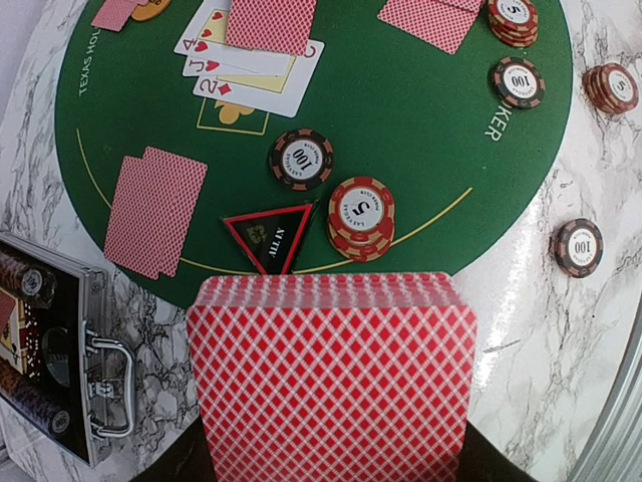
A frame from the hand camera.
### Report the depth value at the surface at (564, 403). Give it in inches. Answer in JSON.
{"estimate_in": 8.0}

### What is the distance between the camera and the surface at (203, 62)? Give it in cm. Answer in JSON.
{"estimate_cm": 22.7}

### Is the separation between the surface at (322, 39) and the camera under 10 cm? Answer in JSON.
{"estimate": false}

